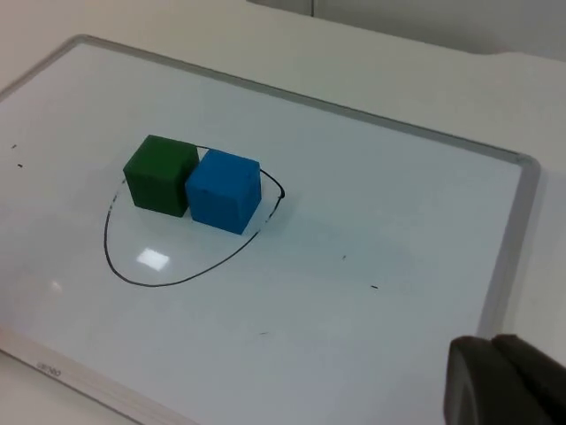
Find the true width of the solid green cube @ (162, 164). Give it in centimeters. 5.3 centimeters.
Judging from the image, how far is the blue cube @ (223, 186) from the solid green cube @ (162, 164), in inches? 2.4 inches.
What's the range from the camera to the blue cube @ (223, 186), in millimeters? 456 millimeters.
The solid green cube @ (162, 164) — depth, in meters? 0.474 meters.
